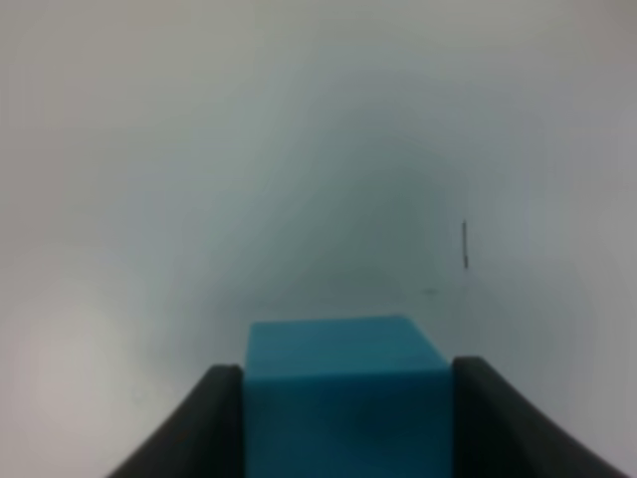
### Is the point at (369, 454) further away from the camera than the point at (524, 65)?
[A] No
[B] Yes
[A]

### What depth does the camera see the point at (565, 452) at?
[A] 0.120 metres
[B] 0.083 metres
[B]

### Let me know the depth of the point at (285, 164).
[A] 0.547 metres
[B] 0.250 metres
[B]

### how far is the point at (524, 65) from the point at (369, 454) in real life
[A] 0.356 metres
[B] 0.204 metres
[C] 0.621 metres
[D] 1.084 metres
[B]

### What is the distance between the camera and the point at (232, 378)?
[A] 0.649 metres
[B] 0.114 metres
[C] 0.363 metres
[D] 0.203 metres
[B]

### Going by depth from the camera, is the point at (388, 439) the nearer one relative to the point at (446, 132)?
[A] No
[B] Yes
[B]

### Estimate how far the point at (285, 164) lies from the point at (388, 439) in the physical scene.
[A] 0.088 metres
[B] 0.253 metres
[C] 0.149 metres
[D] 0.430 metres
[C]

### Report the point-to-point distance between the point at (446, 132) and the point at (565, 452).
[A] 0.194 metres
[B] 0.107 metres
[A]

